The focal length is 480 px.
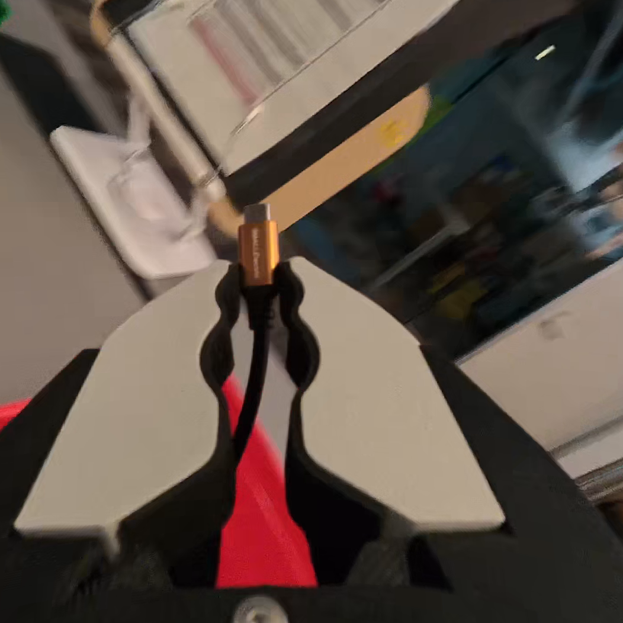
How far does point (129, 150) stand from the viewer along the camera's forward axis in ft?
2.13

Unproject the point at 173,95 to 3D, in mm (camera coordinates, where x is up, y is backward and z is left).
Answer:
(225, -471, 145)

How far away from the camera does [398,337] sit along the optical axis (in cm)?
10.1

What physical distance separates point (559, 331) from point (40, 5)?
12.657 feet

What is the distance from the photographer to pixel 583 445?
3.75 metres

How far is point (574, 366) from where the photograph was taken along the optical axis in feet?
12.42

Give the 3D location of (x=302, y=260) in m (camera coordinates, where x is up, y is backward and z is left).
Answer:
(0.014, -0.126, 0.003)

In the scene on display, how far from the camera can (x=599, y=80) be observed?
5213mm

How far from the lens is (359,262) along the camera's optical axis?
4160 mm

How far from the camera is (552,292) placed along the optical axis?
12.438ft

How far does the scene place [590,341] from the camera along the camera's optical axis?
372.0 cm

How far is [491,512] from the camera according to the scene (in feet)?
0.23

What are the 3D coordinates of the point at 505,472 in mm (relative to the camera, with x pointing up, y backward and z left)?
(-23, -75, -28)
